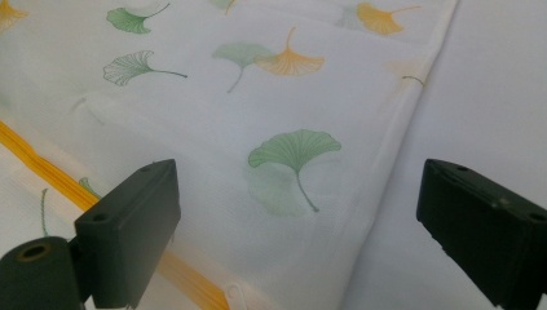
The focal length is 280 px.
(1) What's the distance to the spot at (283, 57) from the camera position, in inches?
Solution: approximately 9.1in
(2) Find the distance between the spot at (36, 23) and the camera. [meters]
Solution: approximately 0.272m
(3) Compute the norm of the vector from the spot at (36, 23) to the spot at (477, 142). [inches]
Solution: approximately 15.4in
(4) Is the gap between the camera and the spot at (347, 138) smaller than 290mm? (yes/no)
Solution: yes
